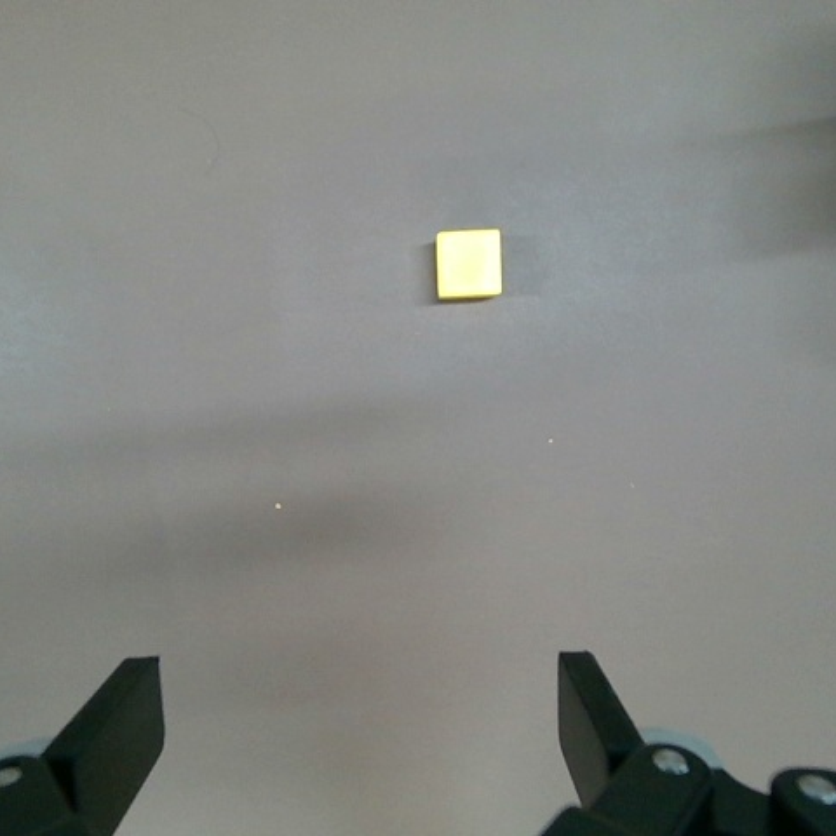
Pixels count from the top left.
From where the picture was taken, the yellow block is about 52.9 centimeters away.
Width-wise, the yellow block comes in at 4.9 centimeters.
